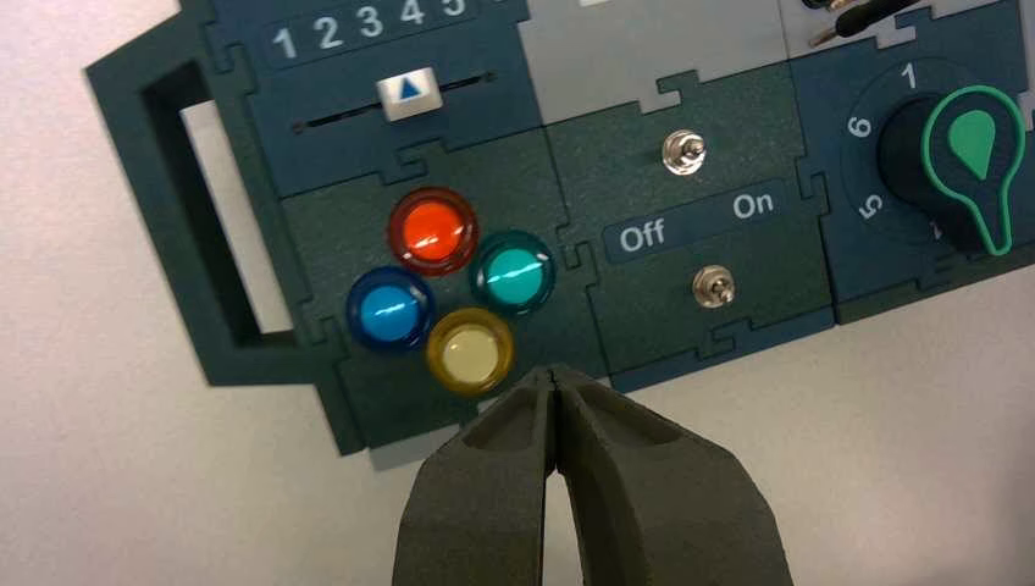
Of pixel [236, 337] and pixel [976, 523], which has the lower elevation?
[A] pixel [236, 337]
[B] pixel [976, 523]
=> B
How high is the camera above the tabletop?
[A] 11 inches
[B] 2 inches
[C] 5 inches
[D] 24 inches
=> A
